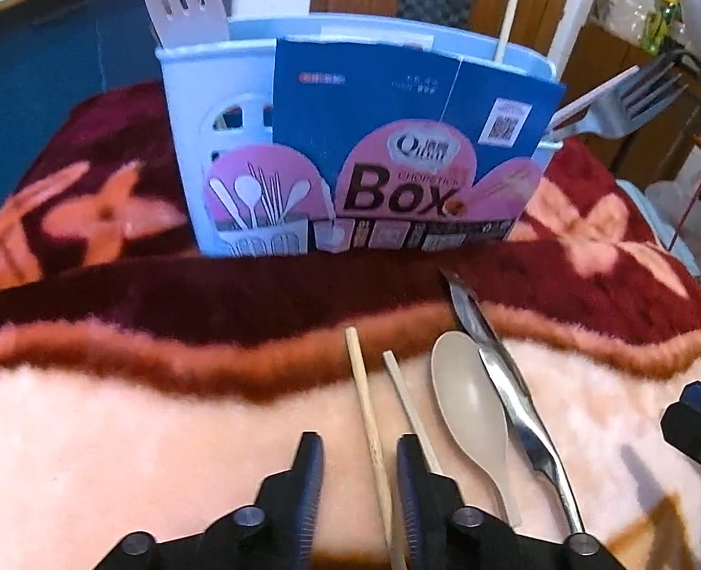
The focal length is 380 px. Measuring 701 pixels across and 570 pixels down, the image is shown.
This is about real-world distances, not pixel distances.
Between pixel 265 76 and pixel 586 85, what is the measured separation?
3.934 feet

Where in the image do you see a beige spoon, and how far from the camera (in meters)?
(470, 393), 0.136 meters

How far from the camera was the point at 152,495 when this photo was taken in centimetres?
10.3

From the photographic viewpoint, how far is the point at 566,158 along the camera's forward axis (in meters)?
0.326

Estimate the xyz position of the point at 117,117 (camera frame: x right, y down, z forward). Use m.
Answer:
(-0.224, -0.173, 0.295)

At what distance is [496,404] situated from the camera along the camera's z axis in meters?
0.135

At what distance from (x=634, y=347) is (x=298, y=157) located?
20.3 centimetres

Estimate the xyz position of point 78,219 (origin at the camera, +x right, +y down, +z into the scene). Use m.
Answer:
(-0.174, -0.050, 0.198)

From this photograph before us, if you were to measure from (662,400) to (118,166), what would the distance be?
381 mm

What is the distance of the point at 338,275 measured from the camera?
17.8 cm

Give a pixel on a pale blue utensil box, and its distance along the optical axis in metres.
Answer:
(372, 171), 0.156 metres

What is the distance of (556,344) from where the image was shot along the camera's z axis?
0.165 meters

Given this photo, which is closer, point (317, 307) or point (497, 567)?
point (497, 567)

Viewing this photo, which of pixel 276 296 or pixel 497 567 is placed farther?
pixel 276 296

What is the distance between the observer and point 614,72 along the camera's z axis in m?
0.723

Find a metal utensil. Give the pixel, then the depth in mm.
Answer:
(501, 368), 146 mm

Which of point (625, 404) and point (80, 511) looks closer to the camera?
point (80, 511)

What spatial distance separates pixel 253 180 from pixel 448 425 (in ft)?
0.399

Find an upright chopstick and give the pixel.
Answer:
(510, 11)

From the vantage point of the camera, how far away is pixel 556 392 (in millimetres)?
147

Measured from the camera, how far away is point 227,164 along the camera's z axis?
0.141 meters
